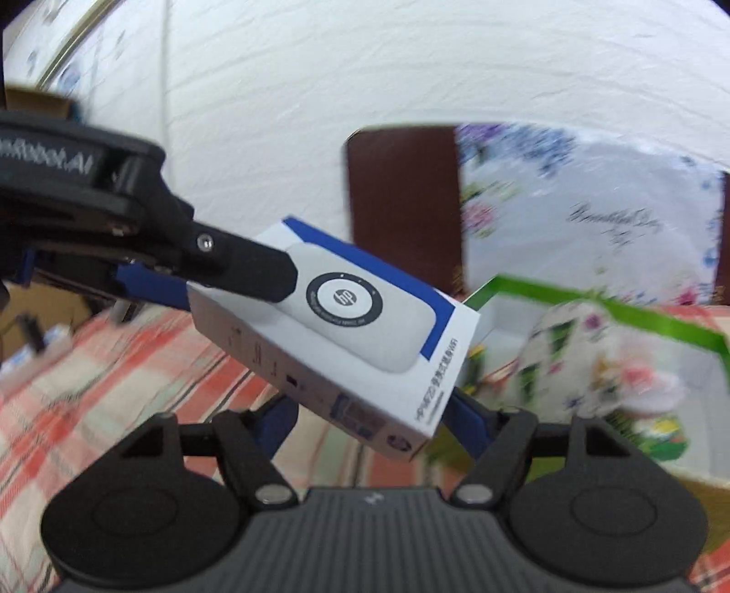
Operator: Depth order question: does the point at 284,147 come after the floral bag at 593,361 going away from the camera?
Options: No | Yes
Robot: Yes
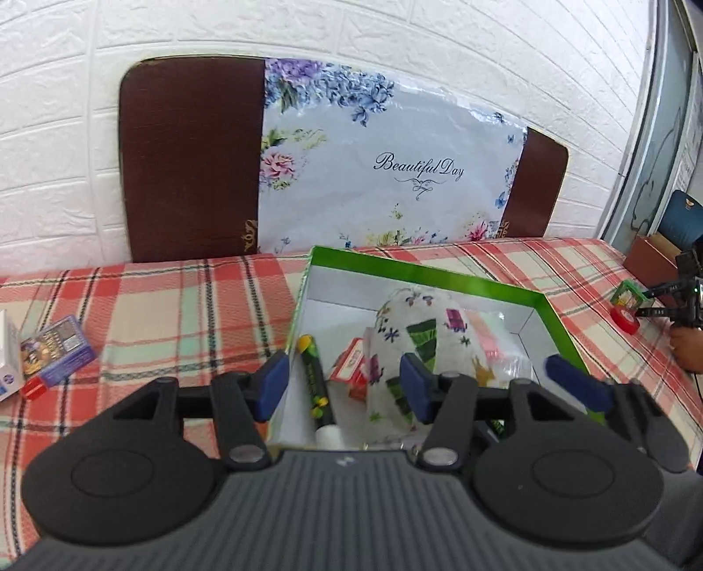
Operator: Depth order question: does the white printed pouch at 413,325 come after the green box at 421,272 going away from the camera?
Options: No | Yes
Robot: No
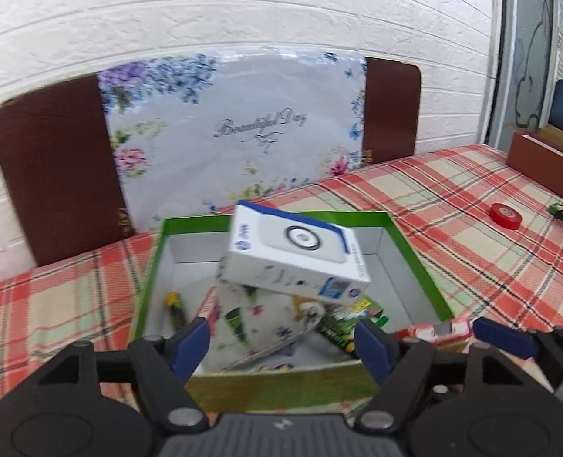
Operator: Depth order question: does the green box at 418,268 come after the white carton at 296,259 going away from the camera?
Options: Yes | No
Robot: Yes
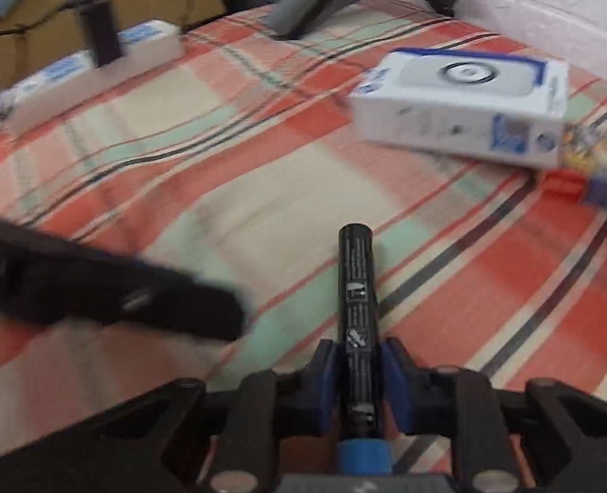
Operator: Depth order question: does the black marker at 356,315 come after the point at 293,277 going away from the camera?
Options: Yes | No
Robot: No
